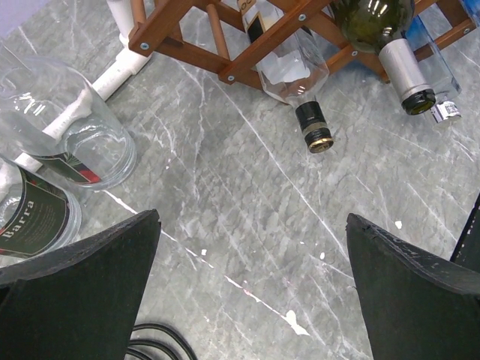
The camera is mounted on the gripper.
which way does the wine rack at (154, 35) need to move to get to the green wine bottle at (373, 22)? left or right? Right.
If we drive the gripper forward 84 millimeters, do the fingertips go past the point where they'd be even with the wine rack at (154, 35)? No.
